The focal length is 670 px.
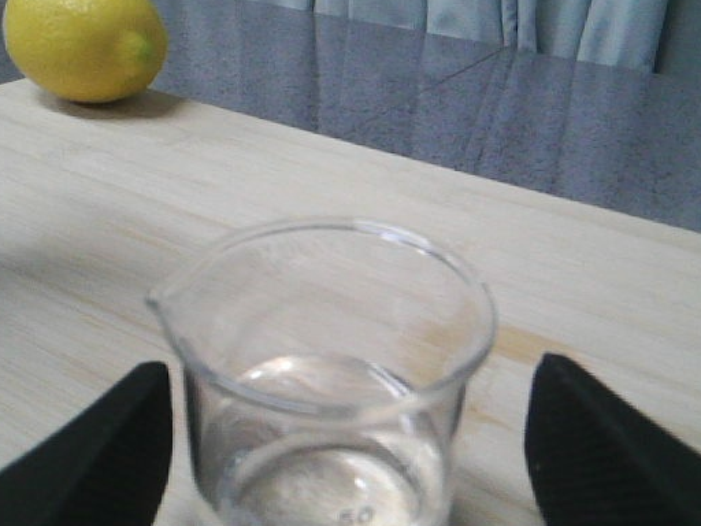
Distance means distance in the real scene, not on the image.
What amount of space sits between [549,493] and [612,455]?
25 millimetres

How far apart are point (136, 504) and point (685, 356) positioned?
0.149 metres

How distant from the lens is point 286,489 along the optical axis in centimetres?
12.4

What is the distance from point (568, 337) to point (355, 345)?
0.060 m

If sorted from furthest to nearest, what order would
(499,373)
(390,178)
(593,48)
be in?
(593,48) > (390,178) > (499,373)

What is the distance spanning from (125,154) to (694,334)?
0.743 ft

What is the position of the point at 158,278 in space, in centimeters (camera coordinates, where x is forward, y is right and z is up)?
(20.6, -5.9, -0.5)

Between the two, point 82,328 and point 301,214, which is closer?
point 82,328

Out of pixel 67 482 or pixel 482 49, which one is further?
pixel 482 49

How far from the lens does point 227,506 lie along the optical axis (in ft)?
0.411

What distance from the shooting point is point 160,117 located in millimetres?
329

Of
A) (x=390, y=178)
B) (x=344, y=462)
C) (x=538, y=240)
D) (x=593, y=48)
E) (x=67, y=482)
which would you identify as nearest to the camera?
(x=67, y=482)

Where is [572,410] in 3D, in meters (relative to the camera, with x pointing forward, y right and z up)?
(0.097, 0.032, -0.021)

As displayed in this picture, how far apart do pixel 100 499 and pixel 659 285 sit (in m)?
0.184

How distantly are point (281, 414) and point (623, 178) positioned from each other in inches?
10.49

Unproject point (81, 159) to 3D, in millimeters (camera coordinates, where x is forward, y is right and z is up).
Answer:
(279, -112, 43)

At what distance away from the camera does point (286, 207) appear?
25.2 cm

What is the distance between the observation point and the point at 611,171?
341mm

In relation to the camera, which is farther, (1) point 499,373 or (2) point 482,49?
(2) point 482,49

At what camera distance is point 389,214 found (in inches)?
9.86

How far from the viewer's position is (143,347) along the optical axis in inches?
6.98

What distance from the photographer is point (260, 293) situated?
7.75 inches

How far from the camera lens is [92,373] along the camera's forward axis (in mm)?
168
